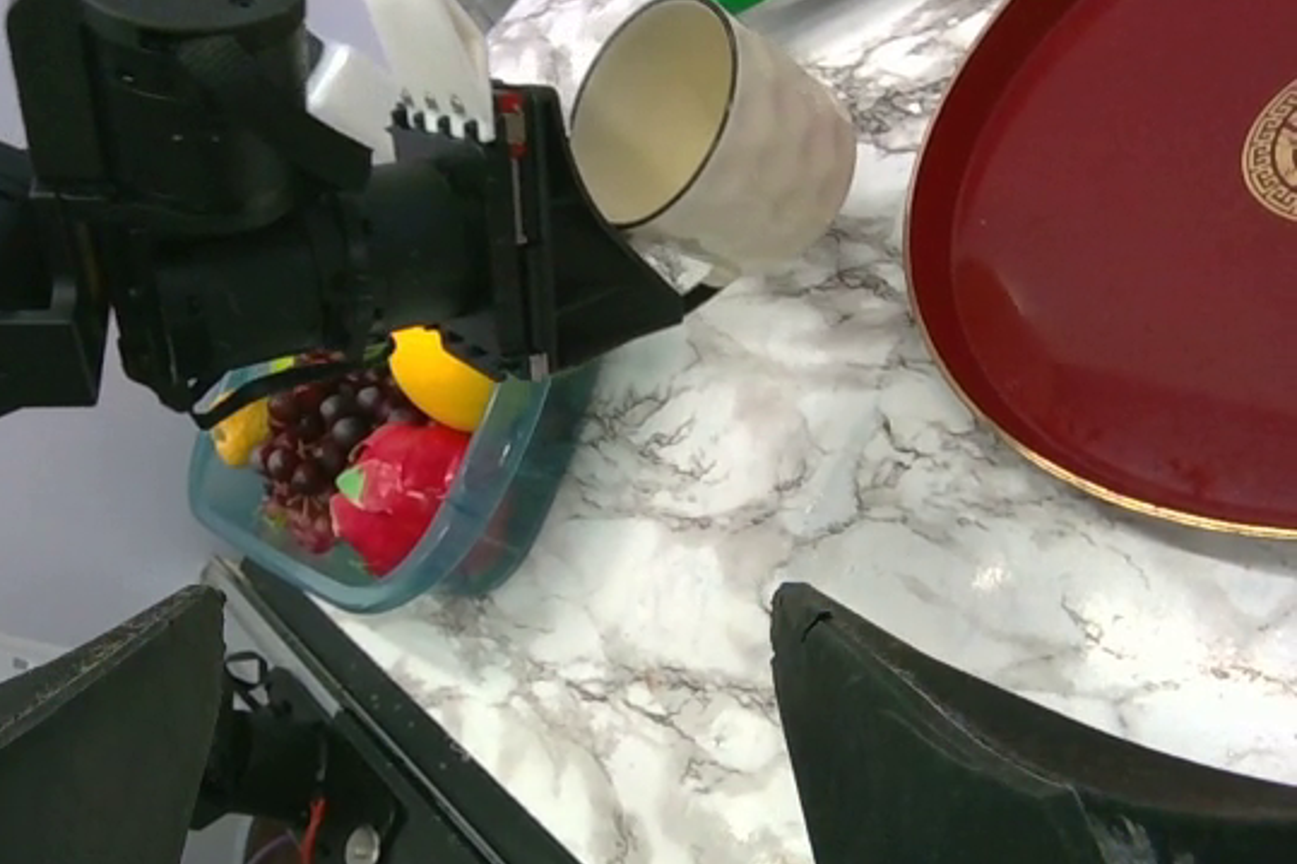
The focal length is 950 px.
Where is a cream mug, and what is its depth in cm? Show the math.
Pixel: (679, 99)
Edges: (600, 51), (812, 240)
Apparent size = sqrt((812 - 600)^2 + (240 - 51)^2) = 284 px
Physical size ≈ 11.8 cm
Depth = focal length * physical size / apparent size = 950 * 11.8 / 284 = 39.5 cm
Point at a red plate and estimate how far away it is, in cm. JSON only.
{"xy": [1100, 225], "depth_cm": 36.7}
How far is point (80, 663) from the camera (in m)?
0.110
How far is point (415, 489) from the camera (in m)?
0.508
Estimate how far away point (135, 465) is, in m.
0.782
